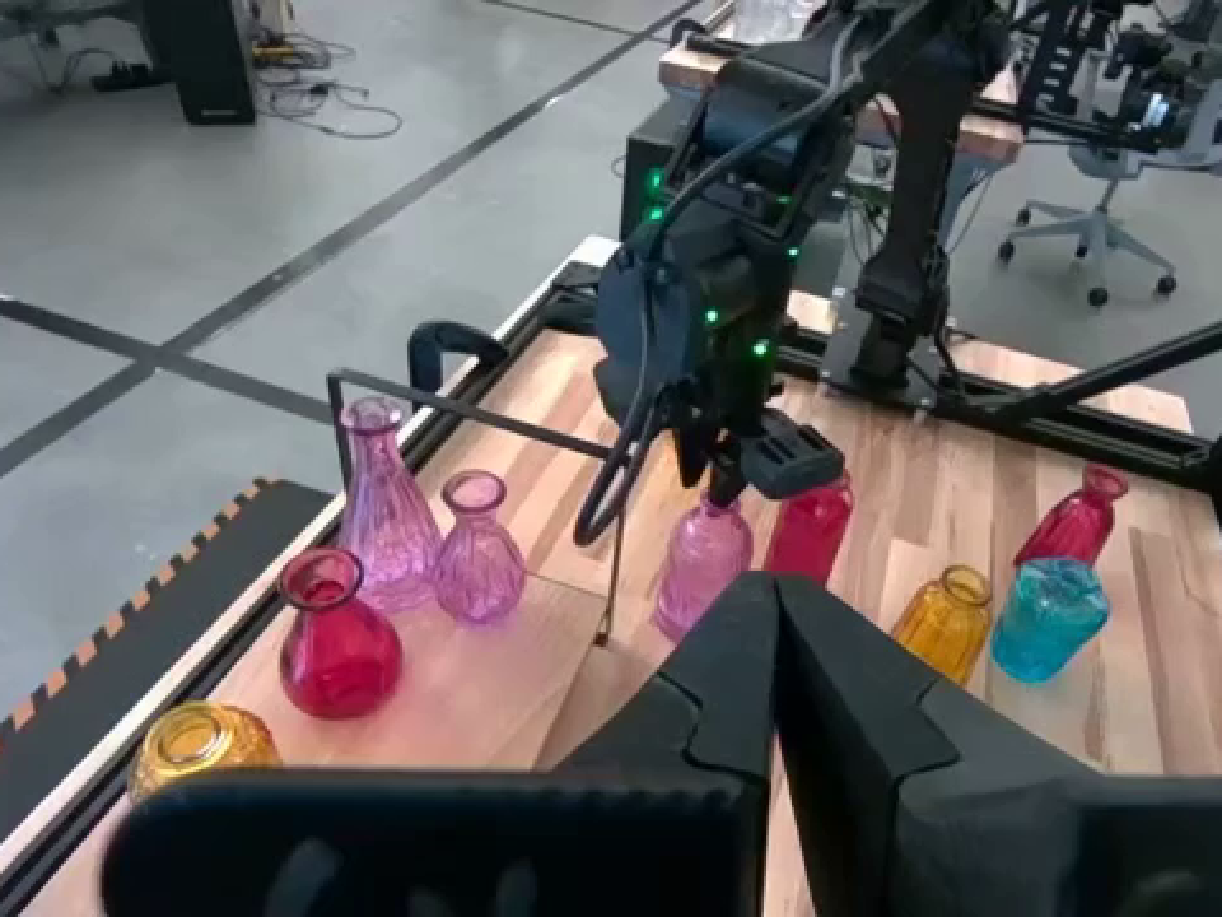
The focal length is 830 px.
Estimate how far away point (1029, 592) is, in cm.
60.9
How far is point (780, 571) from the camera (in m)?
0.626
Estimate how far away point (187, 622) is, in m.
1.512
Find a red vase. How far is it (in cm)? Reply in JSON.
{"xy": [1075, 526], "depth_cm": 67.8}
